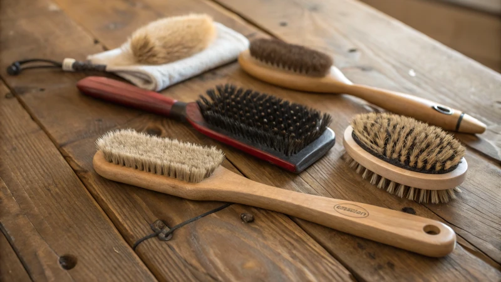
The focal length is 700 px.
camera-to-black bristle block at pixel x=263, y=118 distance (cm) = 50.9
more distant of the point at x=356, y=188 / the white cloth towel at pixel x=177, y=67 = white cloth towel at pixel x=177, y=67
3D dist the dog brush at pixel x=233, y=187 to the red handled brush at pixel x=234, y=120 (cm) = 6.7
front-most of the dog brush at pixel x=233, y=187, the point at x=50, y=114 = dog brush at pixel x=233, y=187
